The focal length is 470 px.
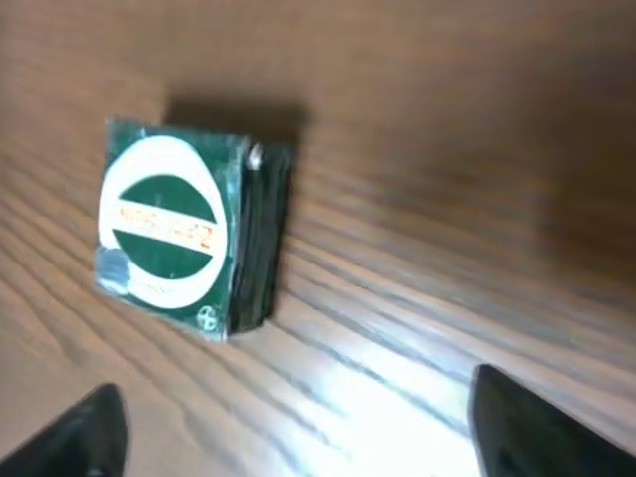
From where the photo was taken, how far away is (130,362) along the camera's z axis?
7.85 inches

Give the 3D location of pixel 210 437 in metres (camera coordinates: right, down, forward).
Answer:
(-0.042, 0.078, 0.182)

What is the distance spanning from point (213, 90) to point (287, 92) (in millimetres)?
32

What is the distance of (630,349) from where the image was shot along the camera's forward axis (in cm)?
11.8

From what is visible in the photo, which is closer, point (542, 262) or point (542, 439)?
point (542, 439)

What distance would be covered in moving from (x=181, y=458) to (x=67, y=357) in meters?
0.08

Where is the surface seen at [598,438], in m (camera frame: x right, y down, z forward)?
(0.039, 0.028, 0.067)

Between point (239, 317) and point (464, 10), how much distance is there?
0.11 metres

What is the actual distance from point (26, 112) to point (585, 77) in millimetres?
233

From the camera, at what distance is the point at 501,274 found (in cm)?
13.0

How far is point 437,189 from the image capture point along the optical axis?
136mm

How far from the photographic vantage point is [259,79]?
16.1 centimetres

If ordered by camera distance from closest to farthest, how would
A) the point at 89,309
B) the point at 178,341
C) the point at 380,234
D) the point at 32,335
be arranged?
the point at 380,234 → the point at 178,341 → the point at 89,309 → the point at 32,335

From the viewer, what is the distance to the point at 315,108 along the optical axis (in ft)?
0.50

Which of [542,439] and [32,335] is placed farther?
[32,335]

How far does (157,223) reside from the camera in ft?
0.49

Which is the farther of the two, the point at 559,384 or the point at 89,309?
the point at 89,309

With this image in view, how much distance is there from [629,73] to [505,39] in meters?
0.03

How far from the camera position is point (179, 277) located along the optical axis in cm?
14.9

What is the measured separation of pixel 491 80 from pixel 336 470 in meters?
0.13

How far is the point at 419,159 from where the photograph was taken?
138 millimetres

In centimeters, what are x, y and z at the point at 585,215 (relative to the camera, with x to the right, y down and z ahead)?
(6.6, -0.6, 12.0)

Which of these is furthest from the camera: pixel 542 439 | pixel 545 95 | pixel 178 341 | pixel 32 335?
pixel 32 335
